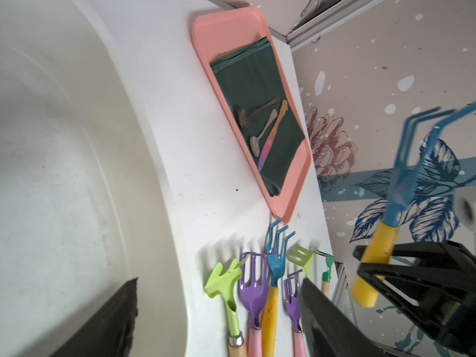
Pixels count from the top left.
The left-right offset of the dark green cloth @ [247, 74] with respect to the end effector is 56 mm right.
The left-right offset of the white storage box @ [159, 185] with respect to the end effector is 41 mm left.
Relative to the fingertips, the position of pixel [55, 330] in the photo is lower.
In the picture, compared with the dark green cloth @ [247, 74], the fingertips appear lower.
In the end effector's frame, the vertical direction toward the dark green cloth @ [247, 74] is up.
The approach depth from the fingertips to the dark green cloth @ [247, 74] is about 357 mm.
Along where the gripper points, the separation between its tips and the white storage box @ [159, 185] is 59 mm.
